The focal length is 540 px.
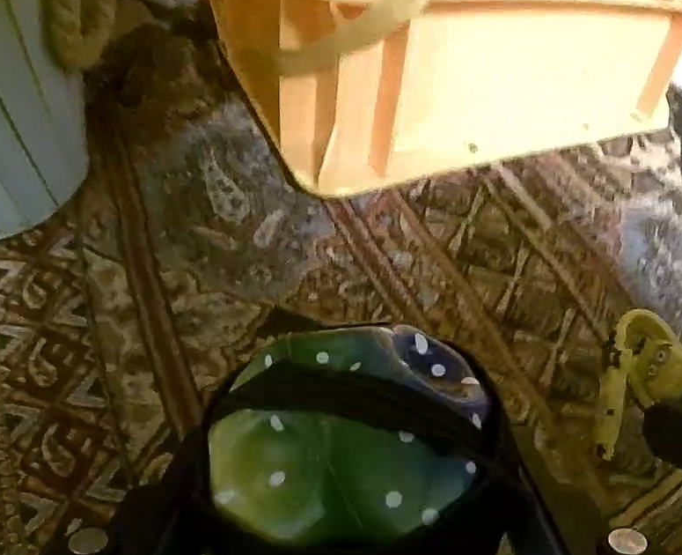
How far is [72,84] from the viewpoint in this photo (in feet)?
0.751

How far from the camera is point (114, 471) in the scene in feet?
0.602

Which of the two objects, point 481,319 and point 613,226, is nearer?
point 481,319

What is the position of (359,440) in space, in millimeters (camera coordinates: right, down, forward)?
(3, 25, 82)

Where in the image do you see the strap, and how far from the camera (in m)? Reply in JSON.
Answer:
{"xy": [659, 366], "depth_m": 0.144}

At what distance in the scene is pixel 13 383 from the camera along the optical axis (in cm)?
20.1

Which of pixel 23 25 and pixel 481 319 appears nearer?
pixel 23 25

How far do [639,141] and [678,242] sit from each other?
0.333 ft

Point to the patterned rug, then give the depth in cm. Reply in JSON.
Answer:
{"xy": [539, 262], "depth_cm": 26.3}

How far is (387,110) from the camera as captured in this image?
0.243 metres

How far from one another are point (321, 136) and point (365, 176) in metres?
0.030

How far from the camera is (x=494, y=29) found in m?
0.237

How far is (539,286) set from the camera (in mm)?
253

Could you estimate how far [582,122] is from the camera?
32.1 centimetres

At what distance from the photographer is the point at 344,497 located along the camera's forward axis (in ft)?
0.258

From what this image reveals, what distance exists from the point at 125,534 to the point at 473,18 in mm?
242

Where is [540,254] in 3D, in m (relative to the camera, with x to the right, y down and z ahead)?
(0.103, -0.013, 0.266)

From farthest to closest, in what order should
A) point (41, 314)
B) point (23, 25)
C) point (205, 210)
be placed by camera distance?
point (205, 210), point (41, 314), point (23, 25)

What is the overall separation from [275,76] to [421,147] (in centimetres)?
8.7
